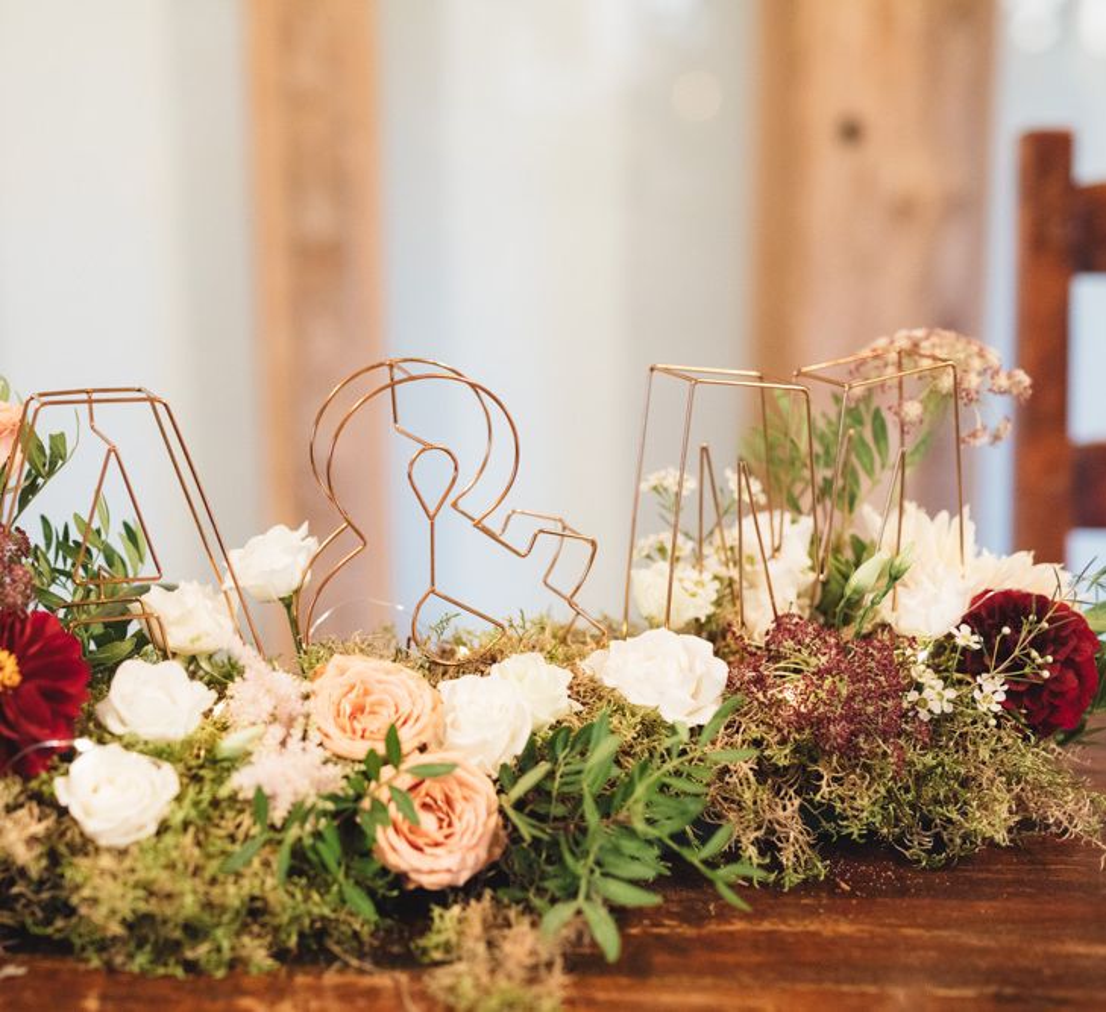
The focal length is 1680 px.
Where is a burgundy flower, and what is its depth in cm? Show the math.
Pixel: (829, 688)
Endpoints: (738, 647), (927, 727)
Size in the image = sqrt((927 - 738)^2 + (727 - 647)^2) = 205 px
Physical size: about 9.5 cm
Distance from the camera = focal length * physical size / size in the image = 1680 * 9.5 / 205 = 77.9 cm
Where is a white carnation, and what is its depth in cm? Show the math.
Pixel: (665, 674)
Endpoints: (592, 654), (722, 689)
Size in the image = sqrt((722 - 592)^2 + (689 - 654)^2) = 135 px
Physical size: about 6.1 cm
Distance from the camera = focal length * physical size / size in the image = 1680 * 6.1 / 135 = 75.9 cm
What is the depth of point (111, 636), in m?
0.795
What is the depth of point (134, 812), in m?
0.681
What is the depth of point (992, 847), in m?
0.801
